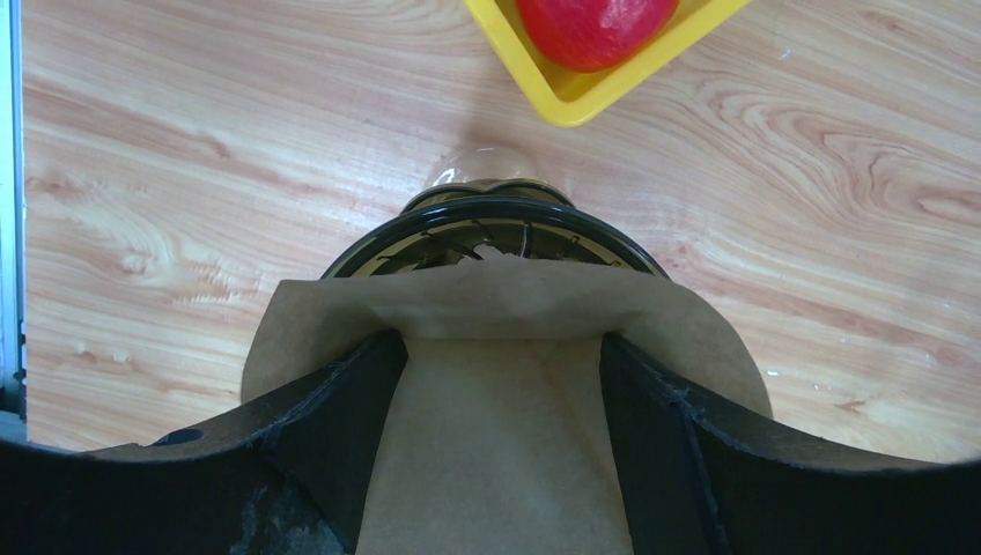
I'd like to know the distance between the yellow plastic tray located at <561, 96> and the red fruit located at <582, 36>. The distance is about 33 millimetres.
